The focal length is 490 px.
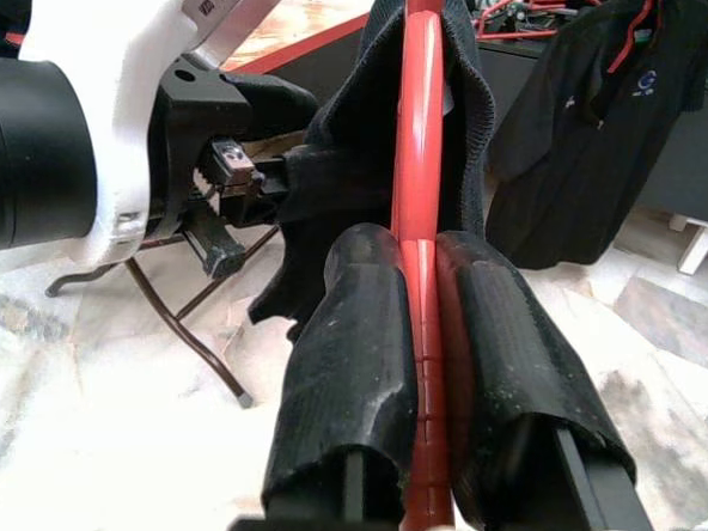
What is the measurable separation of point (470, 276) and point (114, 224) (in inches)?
3.59

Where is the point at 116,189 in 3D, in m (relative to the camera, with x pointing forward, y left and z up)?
(0.116, 0.057, 0.018)

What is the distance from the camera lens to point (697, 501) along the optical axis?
849 mm

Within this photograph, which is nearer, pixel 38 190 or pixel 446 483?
pixel 446 483

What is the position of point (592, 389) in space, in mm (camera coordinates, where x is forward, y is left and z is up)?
(63, -31, -16)

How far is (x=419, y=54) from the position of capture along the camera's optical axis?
10.2cm

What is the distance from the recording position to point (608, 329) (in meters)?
1.148

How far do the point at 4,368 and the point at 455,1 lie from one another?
1.202 meters

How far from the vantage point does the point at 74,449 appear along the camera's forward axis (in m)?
0.895

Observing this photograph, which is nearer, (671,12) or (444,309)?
(444,309)

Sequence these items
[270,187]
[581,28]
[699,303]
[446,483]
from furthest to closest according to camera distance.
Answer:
[699,303]
[581,28]
[270,187]
[446,483]

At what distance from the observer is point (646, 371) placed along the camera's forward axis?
1052 mm

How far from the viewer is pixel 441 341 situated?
0.259 feet

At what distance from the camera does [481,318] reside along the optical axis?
65mm

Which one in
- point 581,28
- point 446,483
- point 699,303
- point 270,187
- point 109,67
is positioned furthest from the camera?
point 699,303

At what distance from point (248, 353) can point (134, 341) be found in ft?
0.845

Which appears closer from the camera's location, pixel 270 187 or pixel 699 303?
pixel 270 187

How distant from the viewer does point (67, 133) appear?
0.360 feet

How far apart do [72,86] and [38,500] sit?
0.957m

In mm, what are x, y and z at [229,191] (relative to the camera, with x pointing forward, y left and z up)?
(140, 36, 21)

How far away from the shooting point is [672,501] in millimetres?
850

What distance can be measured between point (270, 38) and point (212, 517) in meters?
0.758

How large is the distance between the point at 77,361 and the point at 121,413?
0.563 ft
